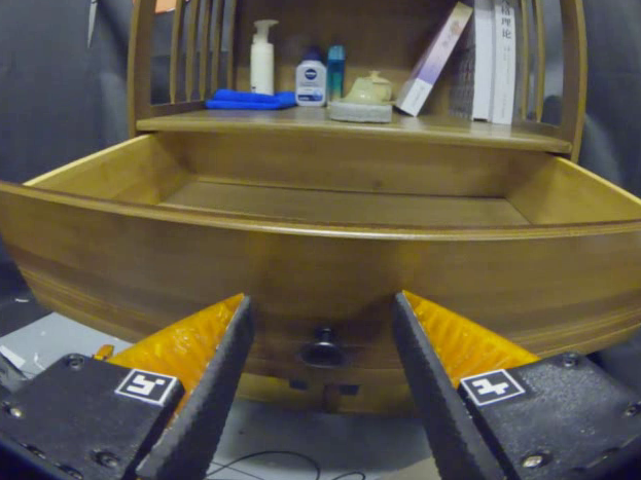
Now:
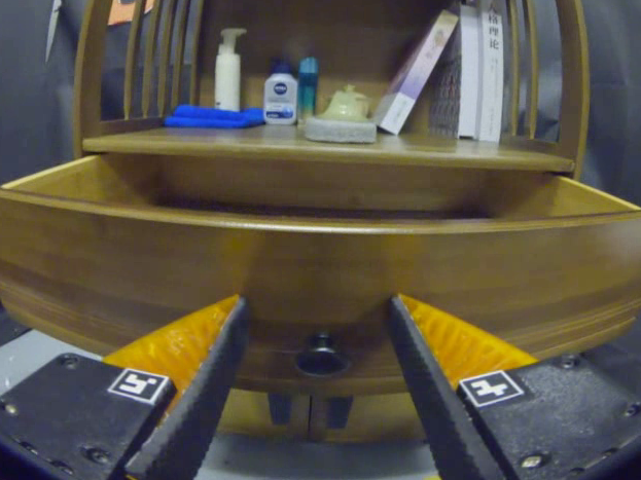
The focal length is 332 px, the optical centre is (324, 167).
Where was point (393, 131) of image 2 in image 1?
[412, 112]
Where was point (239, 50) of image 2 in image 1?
[272, 40]
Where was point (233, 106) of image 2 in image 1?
[267, 90]
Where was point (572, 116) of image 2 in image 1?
[571, 104]
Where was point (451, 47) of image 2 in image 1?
[466, 37]
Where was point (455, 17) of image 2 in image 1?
[469, 9]
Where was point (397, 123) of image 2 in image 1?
[416, 106]
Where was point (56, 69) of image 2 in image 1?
[97, 57]
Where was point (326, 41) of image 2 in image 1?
[353, 30]
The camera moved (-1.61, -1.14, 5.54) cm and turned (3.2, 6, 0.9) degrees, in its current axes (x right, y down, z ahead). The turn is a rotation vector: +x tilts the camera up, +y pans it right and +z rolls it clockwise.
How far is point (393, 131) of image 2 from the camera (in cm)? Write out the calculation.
In image 1: (412, 112)
Lens distortion: too large to triangulate
Depth by eye ~ 47.4 cm
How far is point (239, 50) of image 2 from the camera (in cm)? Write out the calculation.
In image 1: (272, 40)
Lens distortion: too large to triangulate
Depth by eye ~ 60.4 cm
